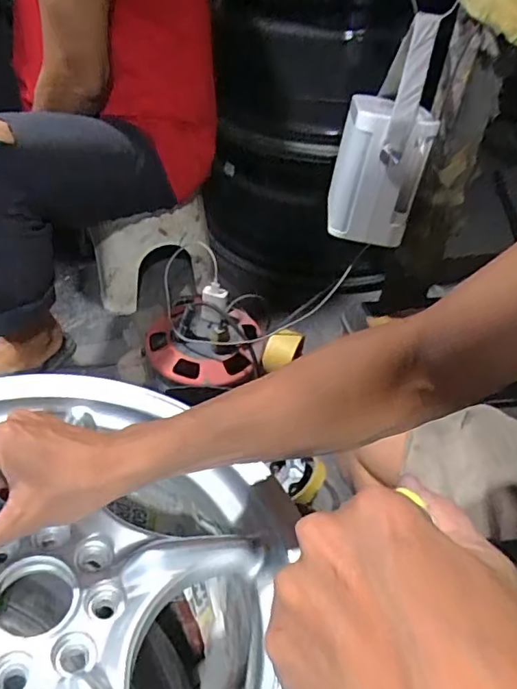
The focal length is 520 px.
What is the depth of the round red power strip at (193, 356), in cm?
89.9
